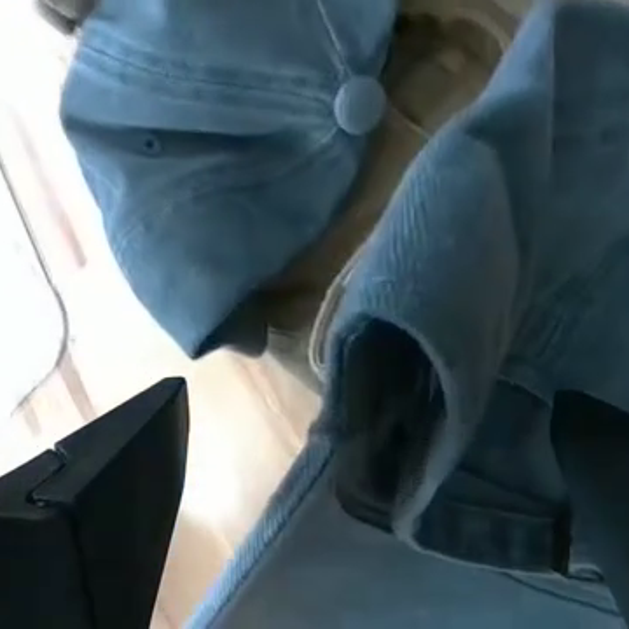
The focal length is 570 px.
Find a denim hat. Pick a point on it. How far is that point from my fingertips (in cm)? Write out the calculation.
Where the fingertips would meet: pixel (402, 418), depth ≈ 11.0 cm
Denim hat: pixel (224, 95), depth ≈ 19.6 cm
Forward = object depth - fingertip depth = 19.6 - 11.0 = 8.6 cm
Right of the fingertips ≈ -5.4 cm
Down from the fingertips ≈ -9.7 cm
Distance = √(forward² + right² + down²) = √(8.6² + (-5.4)² + (-9.7)²) = 14.0 cm
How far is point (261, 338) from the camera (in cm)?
23.3
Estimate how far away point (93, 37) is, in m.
0.207
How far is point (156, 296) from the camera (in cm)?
18.8
